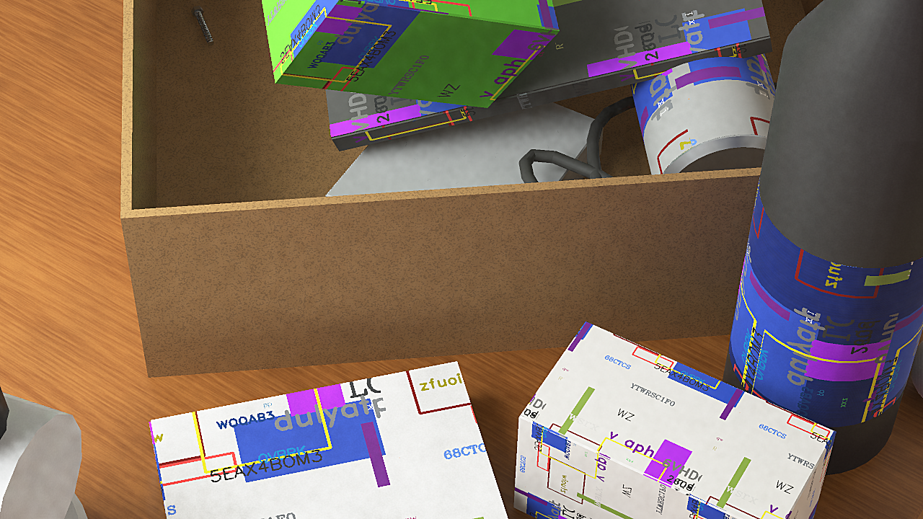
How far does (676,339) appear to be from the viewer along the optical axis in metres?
1.018

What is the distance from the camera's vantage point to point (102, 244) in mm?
1056

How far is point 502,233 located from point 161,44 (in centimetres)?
31.4

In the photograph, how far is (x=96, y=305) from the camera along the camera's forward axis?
3.372ft

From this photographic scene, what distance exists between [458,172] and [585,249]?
12.3 centimetres

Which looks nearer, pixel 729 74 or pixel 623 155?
pixel 729 74

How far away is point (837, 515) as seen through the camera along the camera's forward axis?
0.946 m

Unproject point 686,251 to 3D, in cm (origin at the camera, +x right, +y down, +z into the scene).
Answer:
(11.1, -0.4, 96.7)

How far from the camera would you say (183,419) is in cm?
94.5

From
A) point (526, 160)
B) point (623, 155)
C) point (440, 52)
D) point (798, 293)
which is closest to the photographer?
point (798, 293)

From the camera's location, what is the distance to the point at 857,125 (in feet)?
2.588

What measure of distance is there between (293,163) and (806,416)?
33.2 cm

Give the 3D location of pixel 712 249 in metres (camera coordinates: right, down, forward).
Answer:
(0.124, -0.005, 0.967)

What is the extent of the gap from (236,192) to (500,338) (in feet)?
0.592

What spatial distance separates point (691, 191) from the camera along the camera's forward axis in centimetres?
93.4

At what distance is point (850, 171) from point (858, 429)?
7.05 inches

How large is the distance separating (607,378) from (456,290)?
103 mm

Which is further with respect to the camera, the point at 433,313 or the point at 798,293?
the point at 433,313

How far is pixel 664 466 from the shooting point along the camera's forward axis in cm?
87.3

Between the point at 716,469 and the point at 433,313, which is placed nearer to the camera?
the point at 716,469

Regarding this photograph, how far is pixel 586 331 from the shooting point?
92.4 cm

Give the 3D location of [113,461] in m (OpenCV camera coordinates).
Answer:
(-0.171, 0.099, 0.962)

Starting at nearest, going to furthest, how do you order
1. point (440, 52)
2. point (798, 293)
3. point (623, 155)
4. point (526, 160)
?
point (798, 293) → point (440, 52) → point (526, 160) → point (623, 155)
